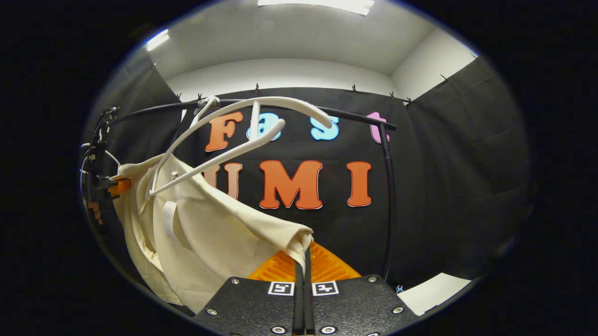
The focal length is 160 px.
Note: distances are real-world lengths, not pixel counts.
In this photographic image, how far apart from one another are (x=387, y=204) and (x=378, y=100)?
3.308ft

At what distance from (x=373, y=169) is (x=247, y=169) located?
31.90 inches

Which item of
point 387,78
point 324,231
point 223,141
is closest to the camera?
point 324,231

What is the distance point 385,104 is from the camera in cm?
108.2

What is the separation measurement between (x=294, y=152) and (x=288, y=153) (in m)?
0.039

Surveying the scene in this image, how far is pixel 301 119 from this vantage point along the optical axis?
1012mm

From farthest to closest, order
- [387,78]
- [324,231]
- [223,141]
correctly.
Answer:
1. [387,78]
2. [223,141]
3. [324,231]

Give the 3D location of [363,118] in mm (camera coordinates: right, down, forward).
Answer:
(156, -139, 330)

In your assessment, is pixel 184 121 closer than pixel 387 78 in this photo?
Yes

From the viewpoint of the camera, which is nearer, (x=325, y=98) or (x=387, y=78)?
(x=325, y=98)

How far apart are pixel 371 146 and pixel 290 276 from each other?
1.028 metres

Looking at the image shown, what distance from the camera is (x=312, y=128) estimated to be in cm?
98.7

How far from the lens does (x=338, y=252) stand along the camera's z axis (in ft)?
2.600

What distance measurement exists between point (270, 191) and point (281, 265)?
81.7cm

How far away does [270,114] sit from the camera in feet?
3.384

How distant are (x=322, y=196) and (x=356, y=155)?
0.368m

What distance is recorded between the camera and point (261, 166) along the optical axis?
3.038 ft

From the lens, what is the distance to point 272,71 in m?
1.723

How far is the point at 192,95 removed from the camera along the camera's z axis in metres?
1.242

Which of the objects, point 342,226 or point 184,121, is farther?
point 184,121

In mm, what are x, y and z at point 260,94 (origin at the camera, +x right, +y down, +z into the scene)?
(-328, -713, 1122)

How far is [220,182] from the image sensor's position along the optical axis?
91.6 centimetres

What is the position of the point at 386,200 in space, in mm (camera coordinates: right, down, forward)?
(575, 238, 855)
